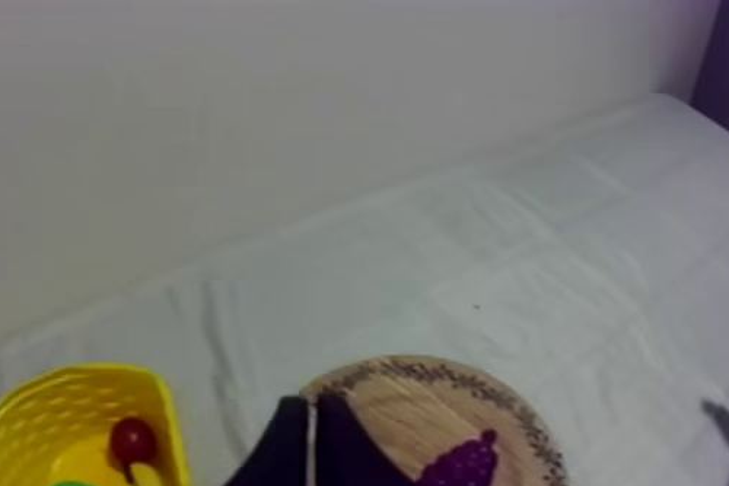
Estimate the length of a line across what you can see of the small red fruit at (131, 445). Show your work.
Real size ≈ 5.2 cm
Endpoints: (112, 426), (150, 464)
Apparent size = √((150 − 112)² + (464 − 426)²) = 54 px
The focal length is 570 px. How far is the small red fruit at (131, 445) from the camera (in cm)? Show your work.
Depth = focal length × real size ÷ apparent size = 570 × 5.2 ÷ 54 = 54.9 cm
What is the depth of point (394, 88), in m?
0.723
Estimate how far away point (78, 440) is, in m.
0.543
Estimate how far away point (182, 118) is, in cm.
61.1
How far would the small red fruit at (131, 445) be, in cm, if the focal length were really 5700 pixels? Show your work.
Depth = focal length × real size ÷ apparent size = 5700 × 5.2 ÷ 54 = 548.9 cm
